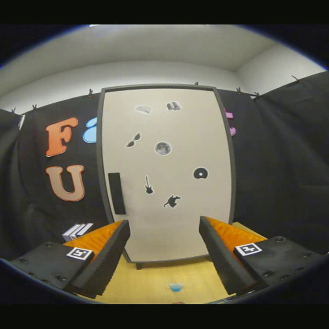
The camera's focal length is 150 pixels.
In the depth comparison of the cabinet near (165, 173) and pixel (210, 248), the closer one is pixel (210, 248).
Looking through the camera, pixel (209, 238) is about 10.8 cm away.
The depth of pixel (125, 204) is 41.2 cm.
As for pixel (180, 174) and pixel (220, 246), the farther away is pixel (180, 174).
